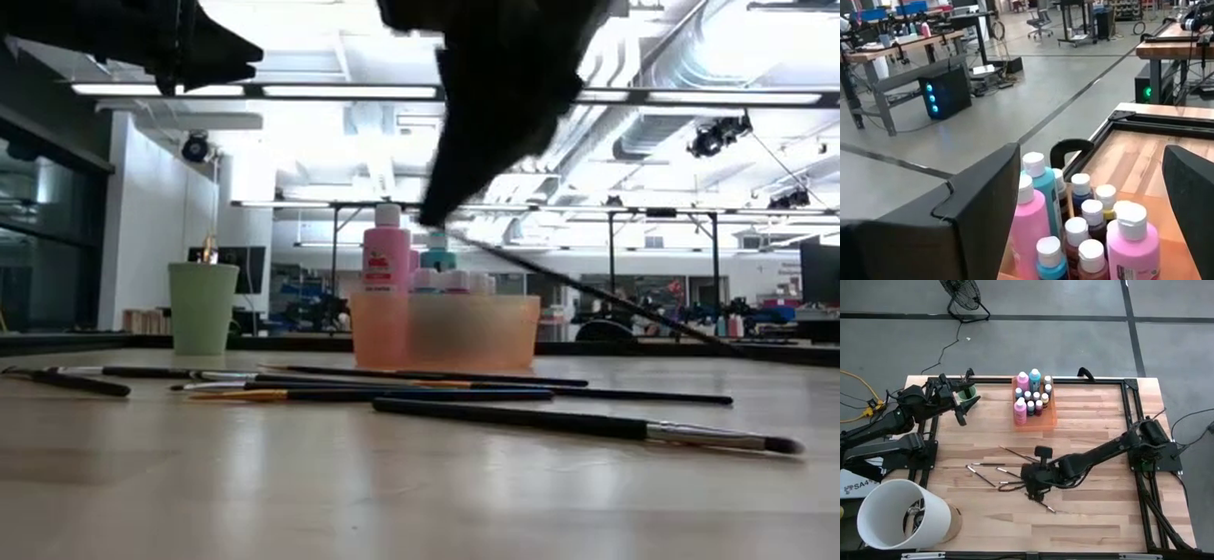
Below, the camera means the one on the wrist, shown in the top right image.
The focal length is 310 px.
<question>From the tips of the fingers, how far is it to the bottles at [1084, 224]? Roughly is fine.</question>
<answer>roughly 281 millimeters</answer>
